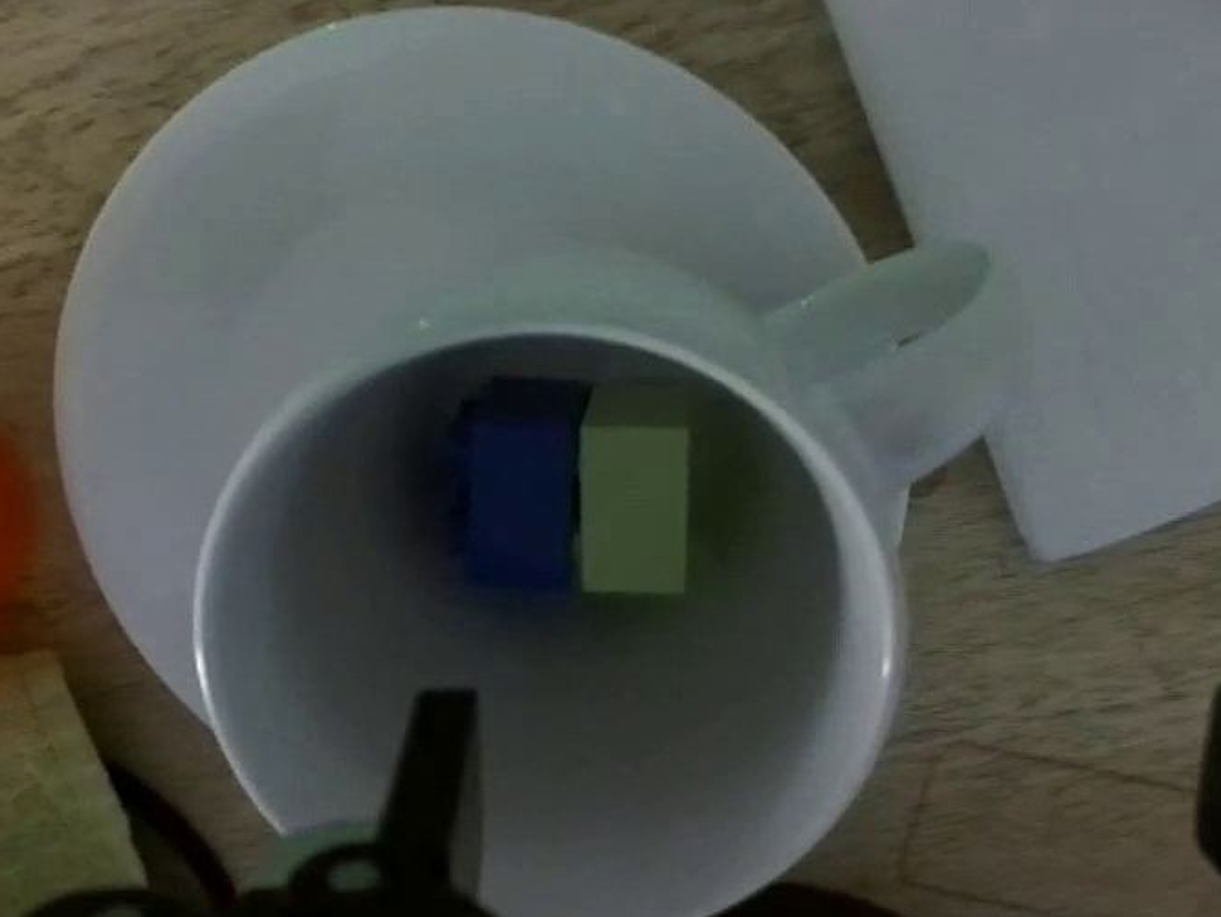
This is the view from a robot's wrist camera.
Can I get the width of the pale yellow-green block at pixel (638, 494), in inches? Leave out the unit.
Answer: 0.8
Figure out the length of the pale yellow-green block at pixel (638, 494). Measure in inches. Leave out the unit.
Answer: 1.5
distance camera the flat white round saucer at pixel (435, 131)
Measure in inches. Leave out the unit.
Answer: 9.7
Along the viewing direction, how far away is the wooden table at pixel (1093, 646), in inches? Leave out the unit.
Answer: 11.5
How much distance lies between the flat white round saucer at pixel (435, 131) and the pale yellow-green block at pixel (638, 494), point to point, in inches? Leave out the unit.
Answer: 3.1
